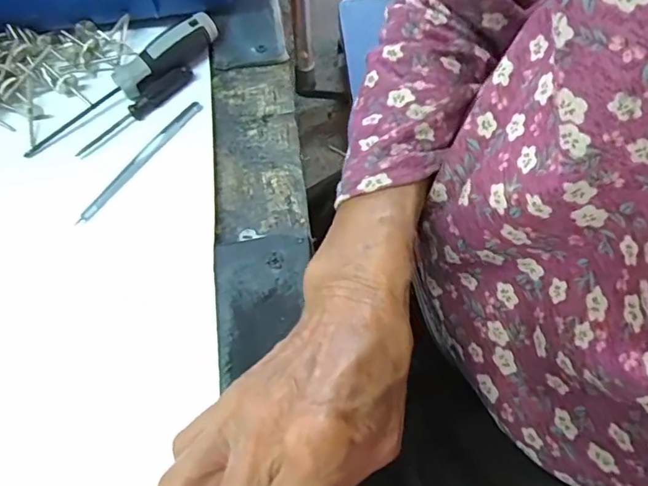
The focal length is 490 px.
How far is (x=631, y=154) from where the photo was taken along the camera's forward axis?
0.565ft

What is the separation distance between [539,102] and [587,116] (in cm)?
4.1

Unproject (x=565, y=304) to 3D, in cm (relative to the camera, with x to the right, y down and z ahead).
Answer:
(10.6, 2.7, 21.4)

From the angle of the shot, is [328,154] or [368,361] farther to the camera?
[328,154]

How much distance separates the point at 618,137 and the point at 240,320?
181 mm

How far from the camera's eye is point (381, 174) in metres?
0.235

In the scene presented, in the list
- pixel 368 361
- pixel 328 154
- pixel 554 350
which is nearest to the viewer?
pixel 368 361

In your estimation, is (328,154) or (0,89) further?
(328,154)

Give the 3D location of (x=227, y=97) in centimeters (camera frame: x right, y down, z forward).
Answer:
(-6.6, -9.9, 33.3)

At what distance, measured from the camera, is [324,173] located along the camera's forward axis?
1.161 meters

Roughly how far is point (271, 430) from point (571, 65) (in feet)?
0.523

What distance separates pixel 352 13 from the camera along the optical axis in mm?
1184

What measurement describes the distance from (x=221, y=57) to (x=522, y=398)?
28.7cm

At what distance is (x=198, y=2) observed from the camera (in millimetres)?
353

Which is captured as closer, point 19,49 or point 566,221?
point 566,221

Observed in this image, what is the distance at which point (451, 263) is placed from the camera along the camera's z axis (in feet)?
0.819

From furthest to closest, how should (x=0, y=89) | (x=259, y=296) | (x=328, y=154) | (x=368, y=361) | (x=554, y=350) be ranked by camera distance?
(x=328, y=154)
(x=0, y=89)
(x=259, y=296)
(x=554, y=350)
(x=368, y=361)

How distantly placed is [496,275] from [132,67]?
0.264m

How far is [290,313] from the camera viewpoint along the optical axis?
25.0cm

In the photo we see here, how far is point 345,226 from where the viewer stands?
23.2cm

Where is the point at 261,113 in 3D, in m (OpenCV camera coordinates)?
(-0.042, -0.086, 0.326)

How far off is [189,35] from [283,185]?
0.127 metres

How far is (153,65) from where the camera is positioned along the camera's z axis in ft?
1.064
